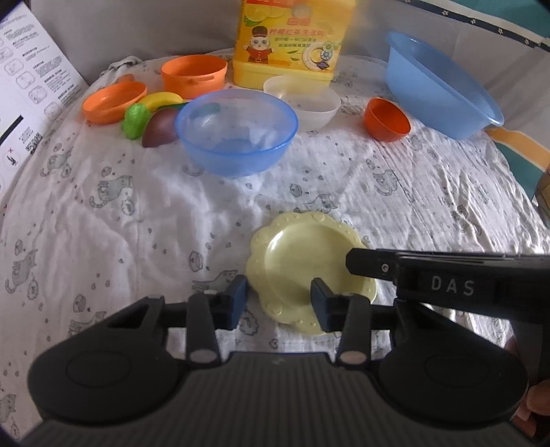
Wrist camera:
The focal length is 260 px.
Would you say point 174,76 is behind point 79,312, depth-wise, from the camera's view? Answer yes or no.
Yes
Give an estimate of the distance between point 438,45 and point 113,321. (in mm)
691
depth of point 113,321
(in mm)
70
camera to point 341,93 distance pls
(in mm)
363
